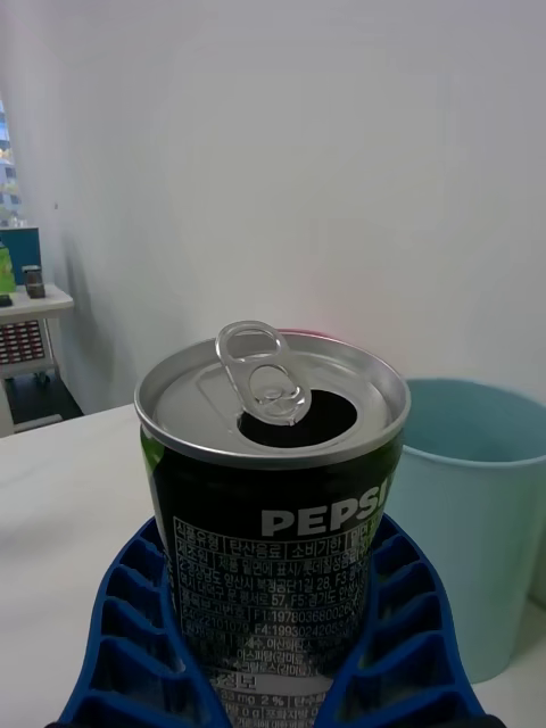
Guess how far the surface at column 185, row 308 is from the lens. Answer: Approx. 1049 mm.
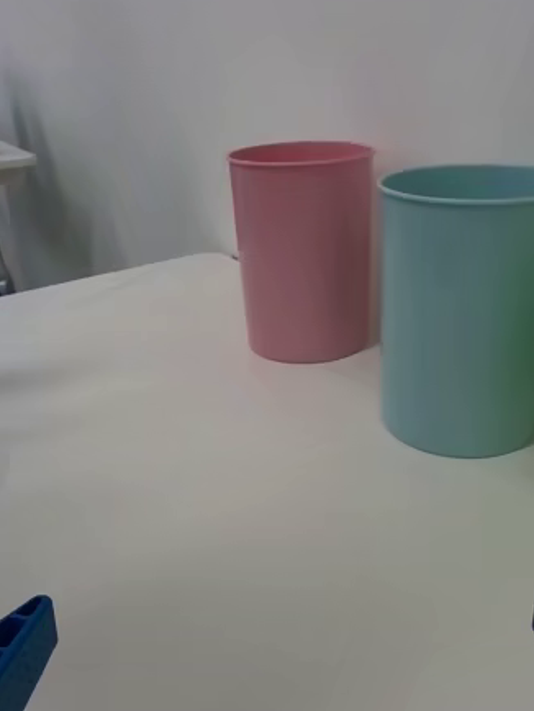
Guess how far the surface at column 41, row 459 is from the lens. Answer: Approx. 599 mm.
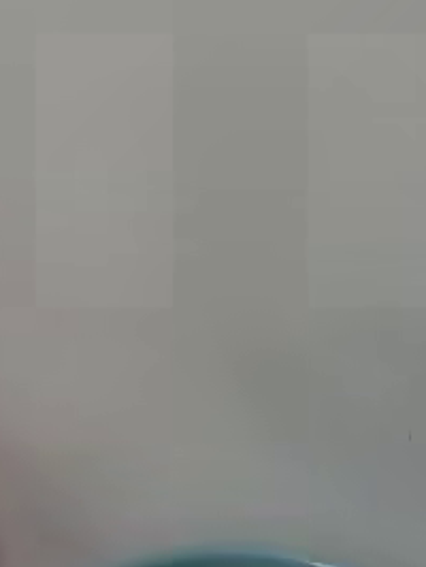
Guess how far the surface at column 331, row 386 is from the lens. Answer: Approx. 256 mm.
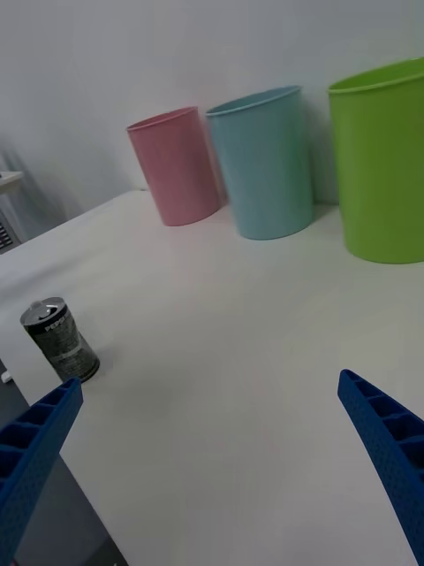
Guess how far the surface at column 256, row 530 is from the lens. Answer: Approx. 245 mm.
